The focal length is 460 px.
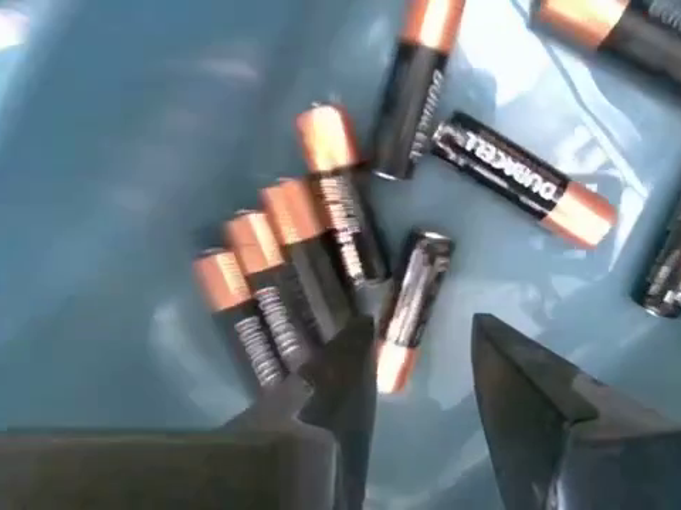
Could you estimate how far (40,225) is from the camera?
16.2cm

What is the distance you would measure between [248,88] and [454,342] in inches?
3.79

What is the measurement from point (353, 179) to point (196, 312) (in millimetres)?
72

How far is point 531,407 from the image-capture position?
69 mm

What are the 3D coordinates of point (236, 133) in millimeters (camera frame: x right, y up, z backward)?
(-30, 36, -139)

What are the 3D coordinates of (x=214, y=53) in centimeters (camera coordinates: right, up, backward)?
(-3.5, 5.7, -13.3)

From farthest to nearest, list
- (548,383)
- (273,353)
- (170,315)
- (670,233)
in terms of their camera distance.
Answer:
(170,315) > (273,353) > (670,233) > (548,383)

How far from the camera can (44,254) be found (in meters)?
0.166

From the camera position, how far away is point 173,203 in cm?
15.1

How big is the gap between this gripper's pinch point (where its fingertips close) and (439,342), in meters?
0.036

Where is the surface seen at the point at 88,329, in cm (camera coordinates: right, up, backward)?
(-9.0, -2.7, -17.2)

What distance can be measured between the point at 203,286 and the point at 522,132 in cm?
10.8

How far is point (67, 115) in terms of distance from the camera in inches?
5.72

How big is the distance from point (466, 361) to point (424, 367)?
13 mm

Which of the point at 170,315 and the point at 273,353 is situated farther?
the point at 170,315

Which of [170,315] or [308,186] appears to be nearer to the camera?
[308,186]

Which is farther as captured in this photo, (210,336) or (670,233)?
(210,336)

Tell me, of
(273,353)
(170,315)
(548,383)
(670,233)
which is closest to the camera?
(548,383)

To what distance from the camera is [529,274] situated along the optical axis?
0.129 meters

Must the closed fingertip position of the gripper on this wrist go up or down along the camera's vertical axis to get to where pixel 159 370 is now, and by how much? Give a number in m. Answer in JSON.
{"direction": "down", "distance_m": 0.021}

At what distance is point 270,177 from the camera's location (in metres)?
0.140

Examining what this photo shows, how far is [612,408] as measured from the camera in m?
0.060

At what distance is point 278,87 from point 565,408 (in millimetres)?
109

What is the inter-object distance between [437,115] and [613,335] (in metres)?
0.081

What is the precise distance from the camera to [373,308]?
0.449ft

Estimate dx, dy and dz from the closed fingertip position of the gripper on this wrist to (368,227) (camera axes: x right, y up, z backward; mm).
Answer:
(-11, 27, -16)

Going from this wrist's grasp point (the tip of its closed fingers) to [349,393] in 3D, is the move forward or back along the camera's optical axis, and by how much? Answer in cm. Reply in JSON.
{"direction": "back", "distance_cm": 3.5}
